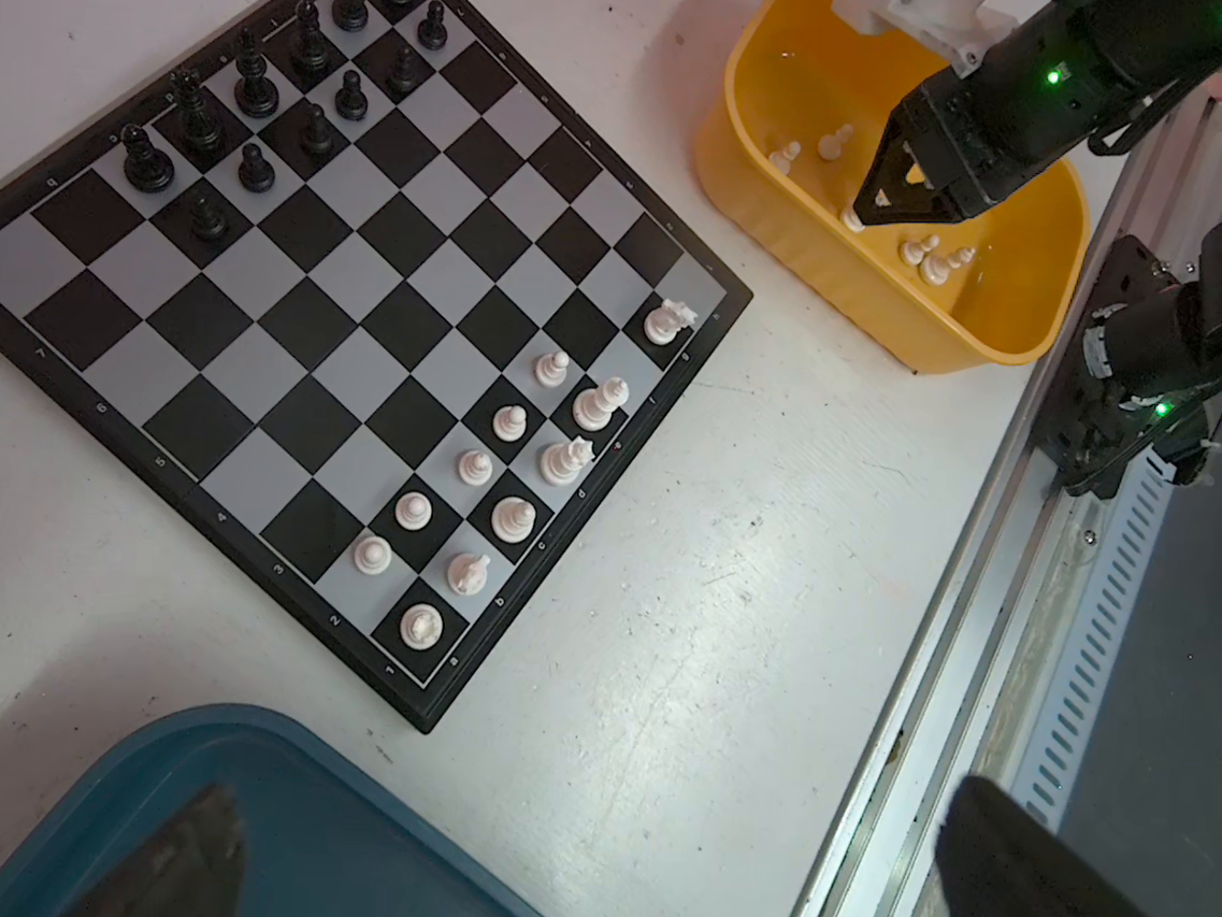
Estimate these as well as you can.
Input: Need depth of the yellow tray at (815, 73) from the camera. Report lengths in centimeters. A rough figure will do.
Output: 49 cm.
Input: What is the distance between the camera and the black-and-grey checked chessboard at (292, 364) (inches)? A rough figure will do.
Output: 13 in.
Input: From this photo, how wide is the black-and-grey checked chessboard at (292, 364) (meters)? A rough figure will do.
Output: 0.28 m.
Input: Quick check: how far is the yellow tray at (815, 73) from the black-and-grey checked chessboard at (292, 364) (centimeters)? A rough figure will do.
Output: 38 cm.
